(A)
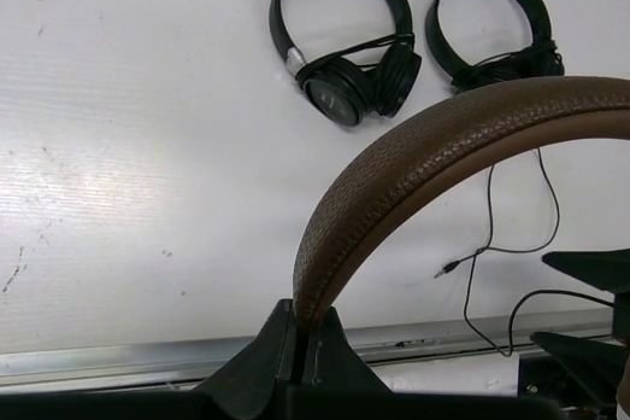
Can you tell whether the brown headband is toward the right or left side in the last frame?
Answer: right
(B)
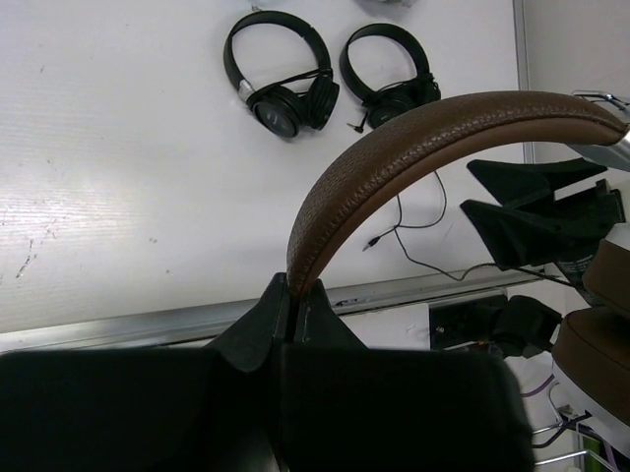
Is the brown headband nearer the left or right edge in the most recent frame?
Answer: right
